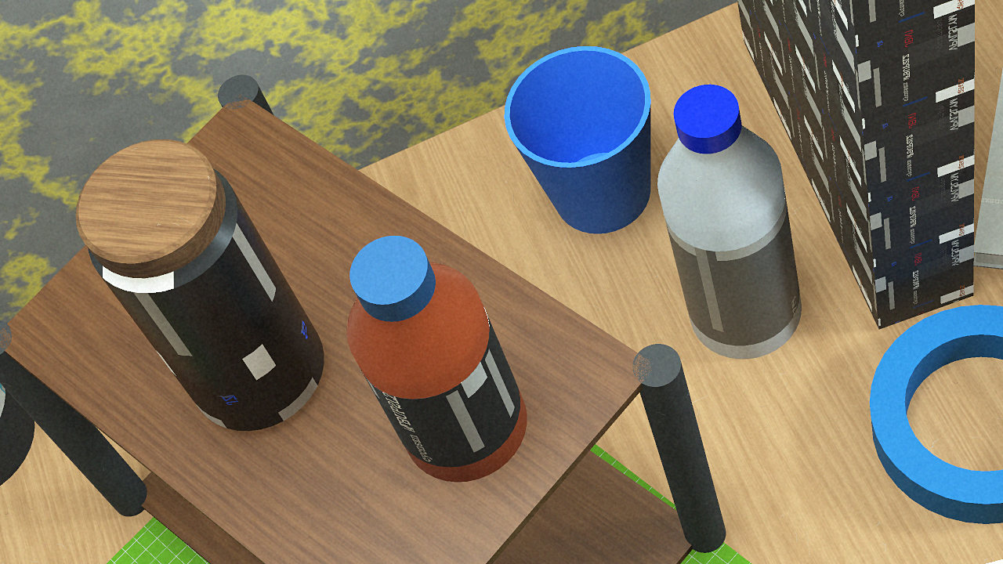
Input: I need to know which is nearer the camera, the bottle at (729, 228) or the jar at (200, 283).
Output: jar
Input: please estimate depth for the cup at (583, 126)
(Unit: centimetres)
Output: 108.5
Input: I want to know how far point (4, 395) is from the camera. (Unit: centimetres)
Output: 105.6
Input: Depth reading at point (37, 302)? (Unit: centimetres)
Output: 90.6
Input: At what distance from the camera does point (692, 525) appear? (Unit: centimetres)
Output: 94.0
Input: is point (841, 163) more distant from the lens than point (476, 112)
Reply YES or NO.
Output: NO.
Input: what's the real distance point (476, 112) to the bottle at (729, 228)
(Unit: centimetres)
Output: 58.2
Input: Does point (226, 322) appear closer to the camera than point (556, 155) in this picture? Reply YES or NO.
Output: YES.
